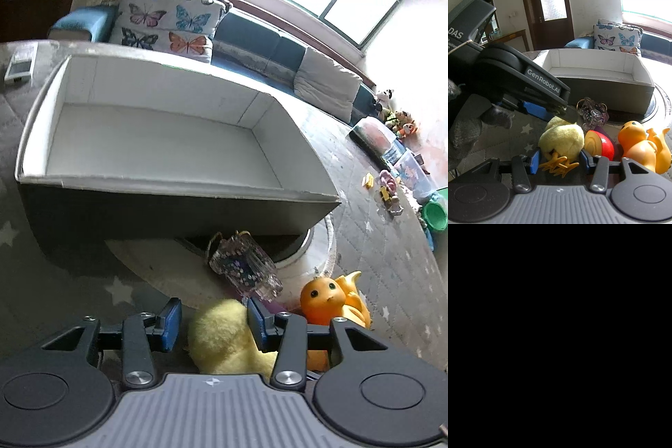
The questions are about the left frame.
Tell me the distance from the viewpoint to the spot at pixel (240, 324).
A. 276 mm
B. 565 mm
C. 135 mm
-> C. 135 mm
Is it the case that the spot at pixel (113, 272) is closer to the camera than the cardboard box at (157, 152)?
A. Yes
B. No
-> A. Yes
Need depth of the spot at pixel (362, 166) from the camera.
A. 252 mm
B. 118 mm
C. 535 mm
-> C. 535 mm
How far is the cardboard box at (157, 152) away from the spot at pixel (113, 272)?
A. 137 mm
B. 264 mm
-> A. 137 mm
